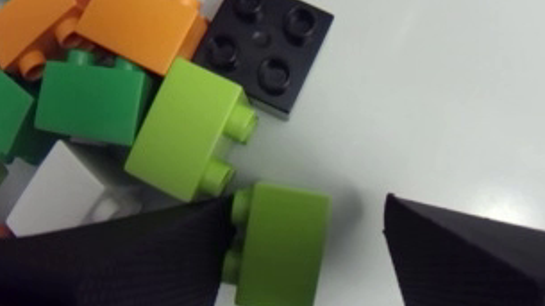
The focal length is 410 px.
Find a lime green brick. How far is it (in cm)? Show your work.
Location: (281, 249)
Opposite edges: (239, 243), (322, 257)
Size in pixels = sqrt((322 - 239)**2 + (257 - 243)**2) = 84 px
Physical size ~ 2.0 cm
Distance from the camera = focal length * physical size / size in pixels = 410 * 2.0 / 84 = 9.8 cm
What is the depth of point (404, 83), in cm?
13.2
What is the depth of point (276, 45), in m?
0.11
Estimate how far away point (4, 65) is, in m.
0.09
